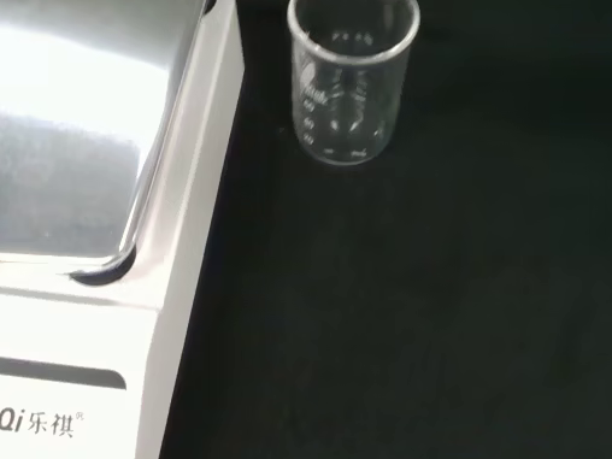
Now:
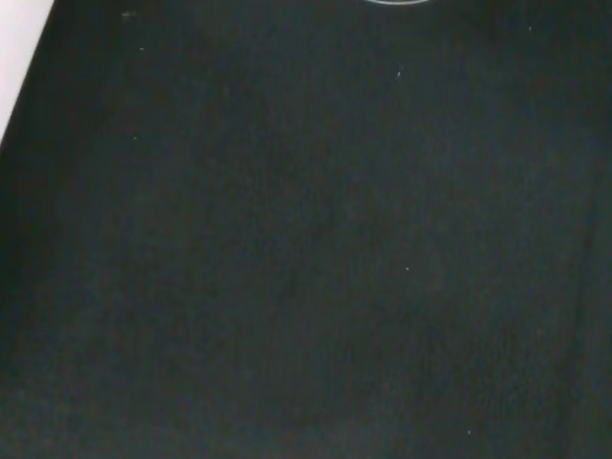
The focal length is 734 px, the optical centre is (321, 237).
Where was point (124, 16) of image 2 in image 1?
[280, 126]
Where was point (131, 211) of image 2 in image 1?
[308, 260]
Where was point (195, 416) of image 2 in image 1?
[386, 409]
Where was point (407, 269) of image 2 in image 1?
[535, 276]
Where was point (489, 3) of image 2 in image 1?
[555, 71]
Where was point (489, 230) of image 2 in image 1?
[597, 237]
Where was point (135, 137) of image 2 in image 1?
[302, 208]
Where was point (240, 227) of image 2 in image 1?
[392, 261]
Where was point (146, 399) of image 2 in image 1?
[344, 399]
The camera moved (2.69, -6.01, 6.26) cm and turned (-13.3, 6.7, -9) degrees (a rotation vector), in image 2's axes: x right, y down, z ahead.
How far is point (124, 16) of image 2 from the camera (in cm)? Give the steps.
Same point in image 1: (280, 126)
Lens distortion: small
With the camera's turn undone = (280, 126) rotated by (13.3, -6.7, 9) degrees = (221, -73)
Parallax in x = 221 − 124 = 97 px
Pixels from centre = 221 − 321 = -100 px
Depth = (focal length × move right − pixels from centre × move ahead) / parallax = (734 × 2.69 − (-100) × 6.26) / 97 = (1974.46 − (-626)) / 97 = 2600.46 / 97 = 26.8 cm
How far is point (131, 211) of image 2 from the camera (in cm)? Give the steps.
Same point in image 1: (308, 260)
Lens distortion: small
With the camera's turn undone = (308, 260) rotated by (13.3, -6.7, 9) degrees = (231, 78)
Parallax in y = 78 − 211 = -133 px
Pixels from centre = 78 − 237 = -159 px
Depth = (focal length × move down − pixels from centre × move ahead) / parallax = (734 × (-6.01) − (-159) × 6.26) / (-133) = (-4411.34 − (-995.34)) / (-133) = -3416 / (-133) = 25.7 cm
